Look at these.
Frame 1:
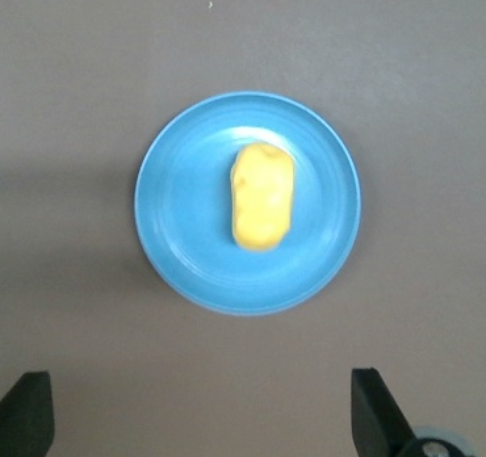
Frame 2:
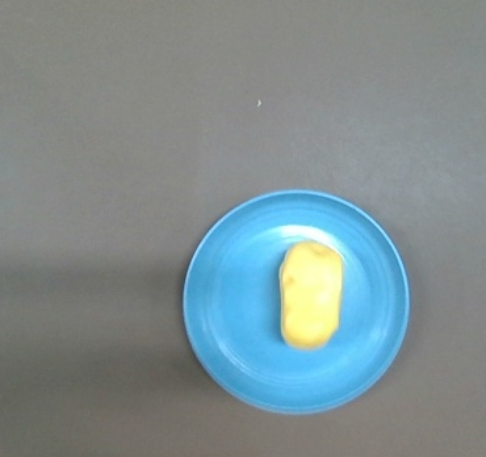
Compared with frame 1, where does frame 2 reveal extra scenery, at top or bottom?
top

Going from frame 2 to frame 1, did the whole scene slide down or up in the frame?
up

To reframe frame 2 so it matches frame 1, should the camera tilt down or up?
down

